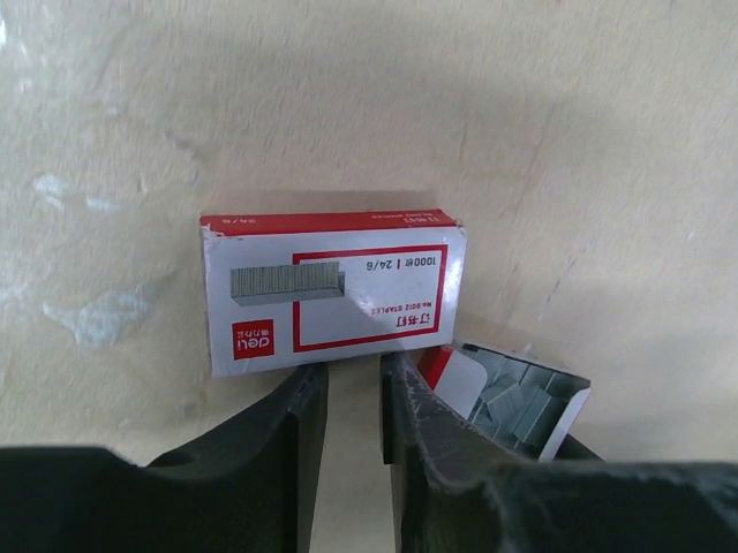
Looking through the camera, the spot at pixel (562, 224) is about 16.9 cm away.
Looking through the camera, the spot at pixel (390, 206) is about 14.3 cm away.
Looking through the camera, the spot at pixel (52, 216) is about 11.3 cm away.
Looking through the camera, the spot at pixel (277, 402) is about 10.2 cm away.
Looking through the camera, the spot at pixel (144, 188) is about 11.8 cm away.
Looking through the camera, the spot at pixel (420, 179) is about 14.3 cm away.
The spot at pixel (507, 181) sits 15.5 cm from the camera.
